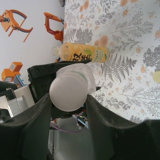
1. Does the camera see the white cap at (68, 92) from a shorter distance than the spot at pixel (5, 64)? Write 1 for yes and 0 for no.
1
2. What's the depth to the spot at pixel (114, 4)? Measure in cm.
It's roughly 45.7 cm from the lens.
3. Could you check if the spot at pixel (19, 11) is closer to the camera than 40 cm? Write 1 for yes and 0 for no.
0
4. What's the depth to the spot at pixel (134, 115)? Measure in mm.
Approximately 409 mm.
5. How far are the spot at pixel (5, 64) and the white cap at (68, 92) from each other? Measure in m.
Around 0.711 m, point to point.
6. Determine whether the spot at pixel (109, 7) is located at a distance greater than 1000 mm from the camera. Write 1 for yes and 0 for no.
0
